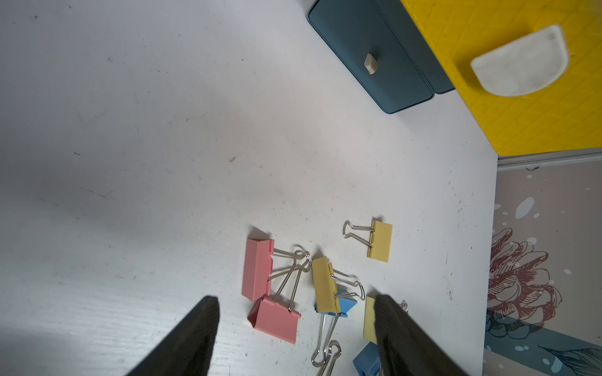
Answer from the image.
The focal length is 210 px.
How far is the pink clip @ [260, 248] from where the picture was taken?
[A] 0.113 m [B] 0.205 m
[B] 0.205 m
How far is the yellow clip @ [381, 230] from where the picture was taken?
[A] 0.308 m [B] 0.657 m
[A] 0.308 m
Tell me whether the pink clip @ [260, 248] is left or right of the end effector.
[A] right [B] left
[B] left
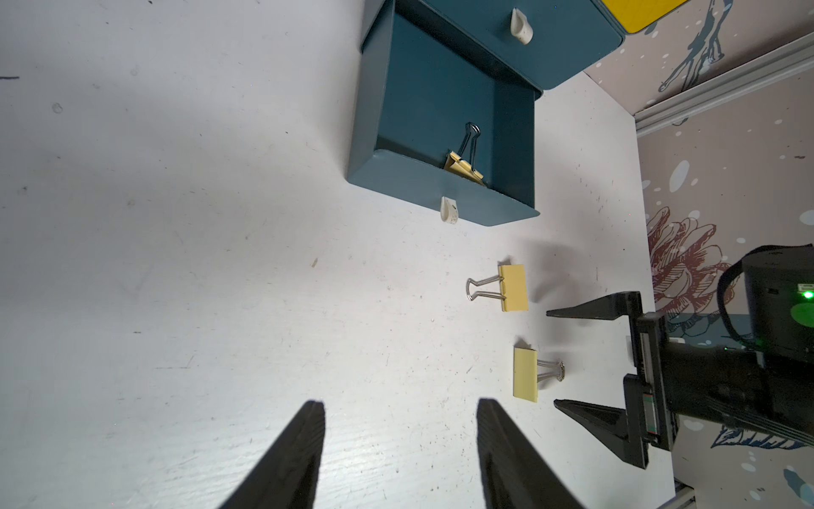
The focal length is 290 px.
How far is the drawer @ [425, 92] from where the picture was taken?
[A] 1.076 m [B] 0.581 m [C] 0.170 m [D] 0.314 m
[D] 0.314 m
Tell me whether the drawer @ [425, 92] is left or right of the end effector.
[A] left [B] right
[B] right
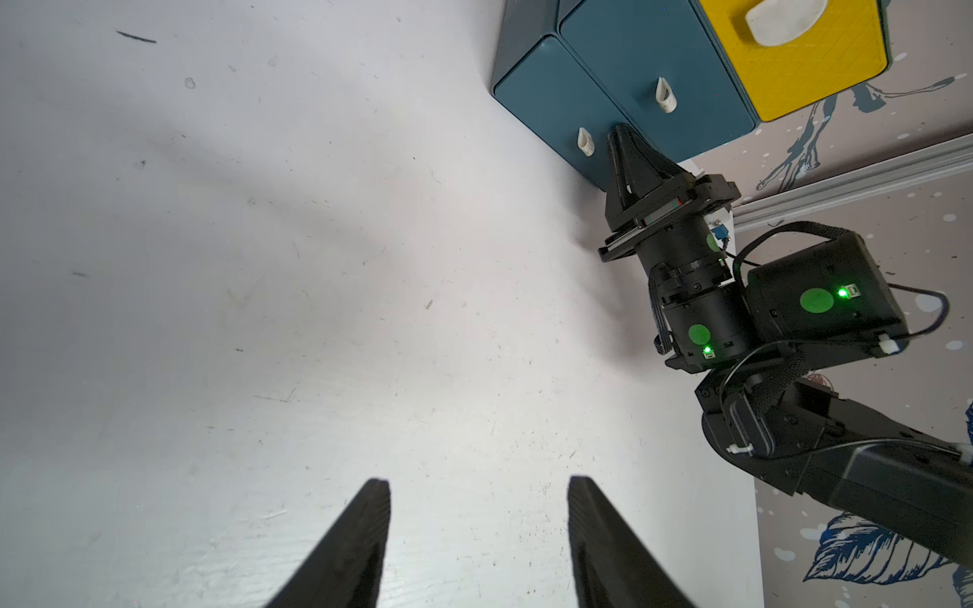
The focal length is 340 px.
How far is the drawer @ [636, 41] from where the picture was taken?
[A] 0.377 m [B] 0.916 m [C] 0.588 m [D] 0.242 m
[D] 0.242 m
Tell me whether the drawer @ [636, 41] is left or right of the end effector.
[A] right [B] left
[A] right
